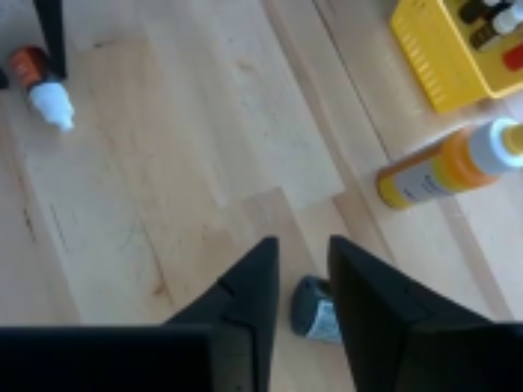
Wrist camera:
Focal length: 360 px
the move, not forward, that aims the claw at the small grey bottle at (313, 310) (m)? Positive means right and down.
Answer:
0.009, 0.069
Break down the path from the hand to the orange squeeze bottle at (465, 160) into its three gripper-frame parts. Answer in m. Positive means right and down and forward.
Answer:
0.087, -0.008, 0.083
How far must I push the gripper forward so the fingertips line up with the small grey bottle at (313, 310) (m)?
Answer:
0.060
